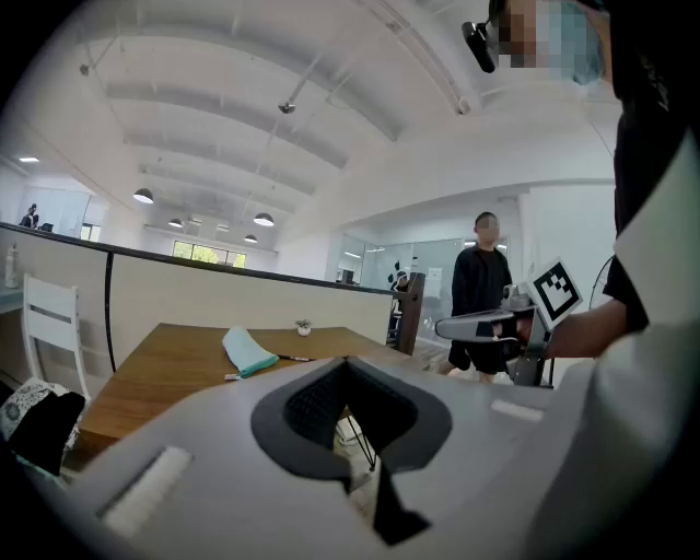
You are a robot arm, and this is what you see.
* **sensor-to-point (278, 375) distance:** 0.07m
* **the pouch depth (from camera):** 0.42m
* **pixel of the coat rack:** not in frame
* **real distance point (331, 183) to point (249, 212):** 3.10m
